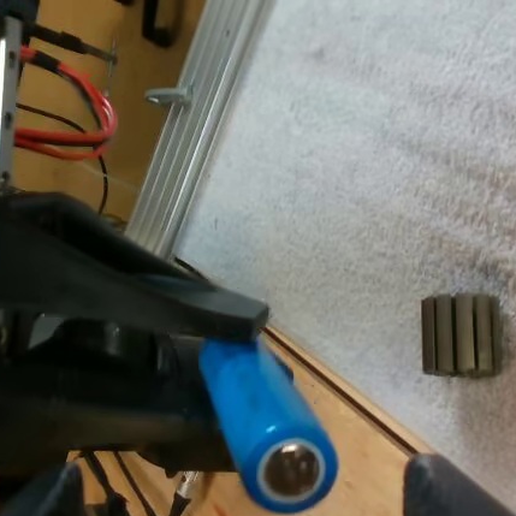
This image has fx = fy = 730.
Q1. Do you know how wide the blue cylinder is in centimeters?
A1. about 1.7 cm

